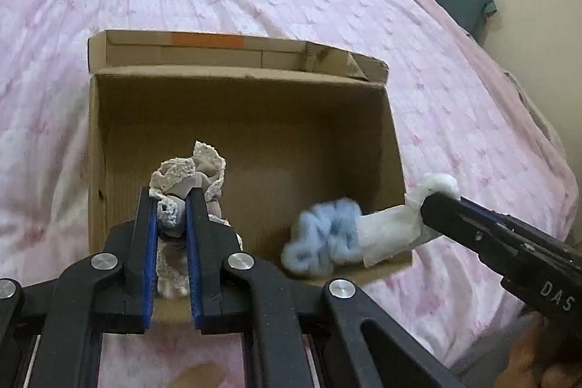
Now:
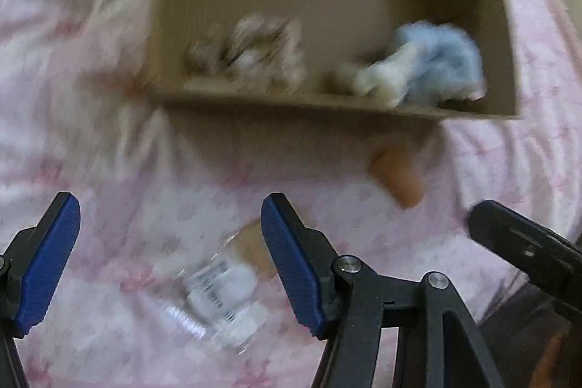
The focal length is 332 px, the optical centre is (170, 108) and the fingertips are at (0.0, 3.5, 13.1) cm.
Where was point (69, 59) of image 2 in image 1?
[38, 262]
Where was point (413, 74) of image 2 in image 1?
[312, 251]
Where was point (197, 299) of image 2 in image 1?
out of view
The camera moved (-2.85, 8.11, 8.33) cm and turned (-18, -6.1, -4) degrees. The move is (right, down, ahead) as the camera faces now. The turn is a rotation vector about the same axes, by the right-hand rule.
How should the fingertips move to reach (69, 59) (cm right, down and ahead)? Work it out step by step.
Match in image 1: (38, 262)
Lens distortion: too large to triangulate
Estimated depth ~ 21.8 cm
Right of the camera ~ -6.9 cm
Down from the camera ~ -3.4 cm
From the fingertips = (right, down, depth) - fingertips = (-6.9, -3.4, 21.8) - (0.0, 3.5, 13.1) = (-6.9, -6.9, 8.7) cm
Between the fingers? no
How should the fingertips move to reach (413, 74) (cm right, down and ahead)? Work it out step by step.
Match in image 1: (312, 251)
Lens distortion: too large to triangulate
Estimated depth ~ 18.8 cm
Right of the camera ~ 17.2 cm
Down from the camera ~ -2.4 cm
From the fingertips = (right, down, depth) - fingertips = (17.2, -2.4, 18.8) - (0.0, 3.5, 13.1) = (17.2, -5.9, 5.7) cm
Between the fingers? no
